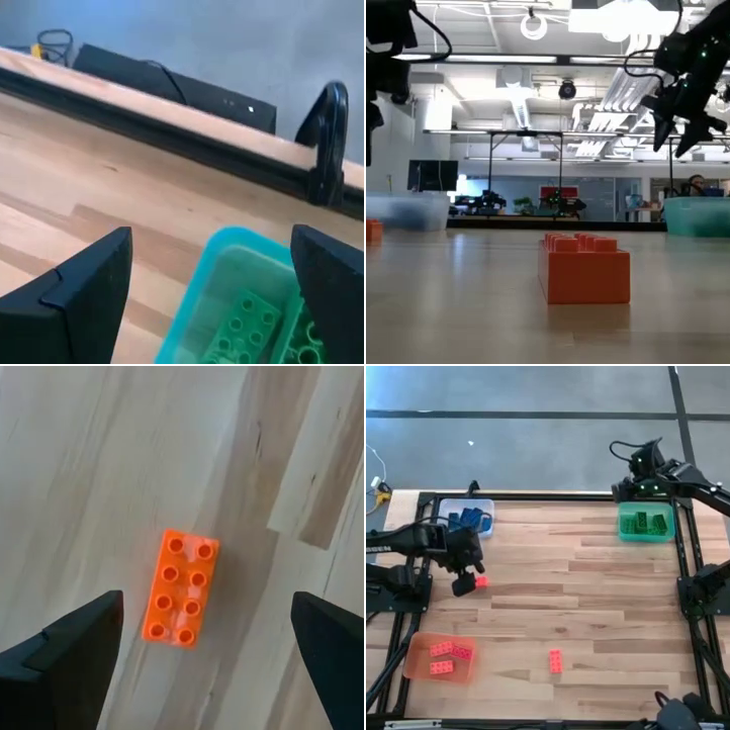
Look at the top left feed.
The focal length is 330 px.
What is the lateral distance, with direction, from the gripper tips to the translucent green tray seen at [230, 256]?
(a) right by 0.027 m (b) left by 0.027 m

a

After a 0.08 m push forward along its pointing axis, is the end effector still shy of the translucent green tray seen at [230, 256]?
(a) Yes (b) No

a

